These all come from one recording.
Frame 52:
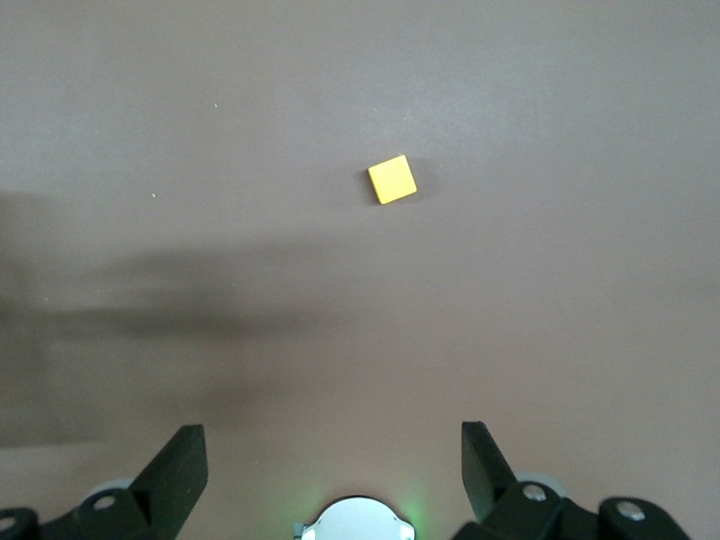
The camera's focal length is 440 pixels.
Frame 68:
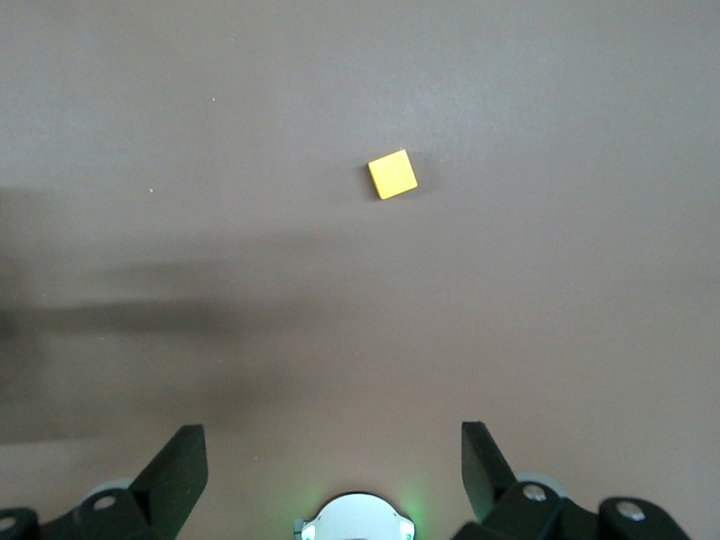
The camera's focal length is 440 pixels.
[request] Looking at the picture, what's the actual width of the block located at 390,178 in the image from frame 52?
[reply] approx. 5.5 cm
